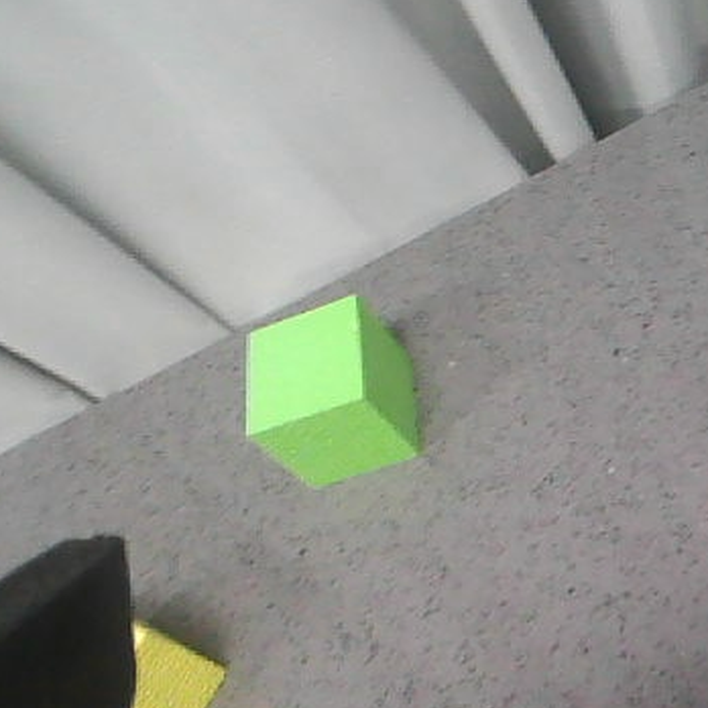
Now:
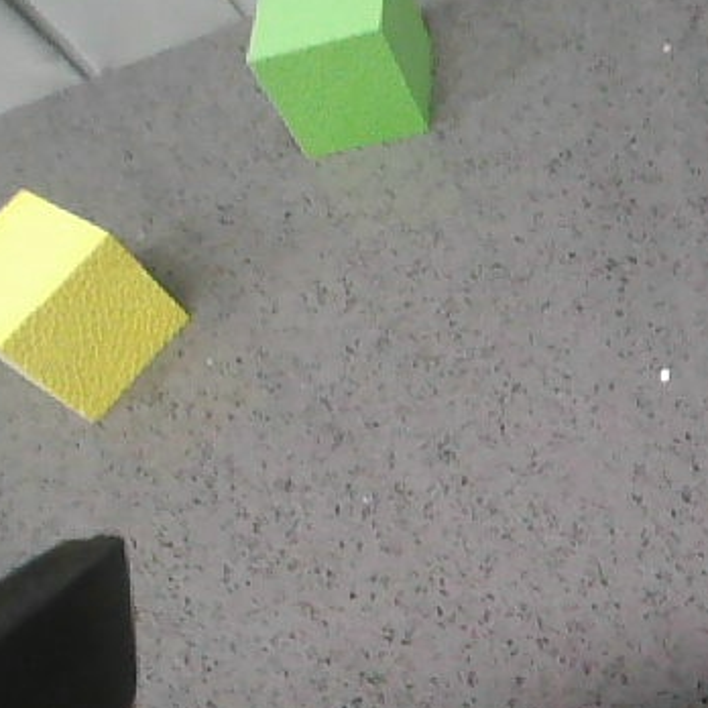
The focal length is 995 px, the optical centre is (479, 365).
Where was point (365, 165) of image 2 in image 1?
[367, 495]
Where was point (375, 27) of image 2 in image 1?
[358, 397]
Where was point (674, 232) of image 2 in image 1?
[659, 563]
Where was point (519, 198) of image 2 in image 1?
[514, 528]
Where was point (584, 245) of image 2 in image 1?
[580, 579]
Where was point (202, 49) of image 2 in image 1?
[198, 368]
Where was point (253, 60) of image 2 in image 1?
[250, 433]
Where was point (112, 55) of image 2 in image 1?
[115, 383]
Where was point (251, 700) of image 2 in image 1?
out of view
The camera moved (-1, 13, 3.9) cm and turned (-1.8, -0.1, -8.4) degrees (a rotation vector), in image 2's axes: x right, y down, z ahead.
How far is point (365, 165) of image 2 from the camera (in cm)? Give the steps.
In image 1: (367, 495)
Lens distortion: small
Corrected for the turn = (367, 495) rotated by (1.8, 0.1, 8.4) degrees = (354, 446)
Shift in y = 446 − 165 = 281 px
Pixels from centre = 446 − 365 = 81 px
Depth = (focal length × move down − pixels from centre × move ahead) / shift = (995 × 13 − 81 × 3.9) / 281 = (12935 − 315.9) / 281 = 12619.1 / 281 = 44.9 cm
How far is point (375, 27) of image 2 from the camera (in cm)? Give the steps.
In image 1: (358, 397)
Lens distortion: small
Corrected for the turn = (358, 397) rotated by (1.8, 0.1, 8.4) degrees = (359, 348)
Shift in y = 348 − 27 = 321 px
Pixels from centre = 348 − 365 = -17 px
Depth = (focal length × move down − pixels from centre × move ahead) / shift = (995 × 13 − (-17) × 3.9) / 321 = (12935 − (-66.3)) / 321 = 13001.3 / 321 = 40.5 cm
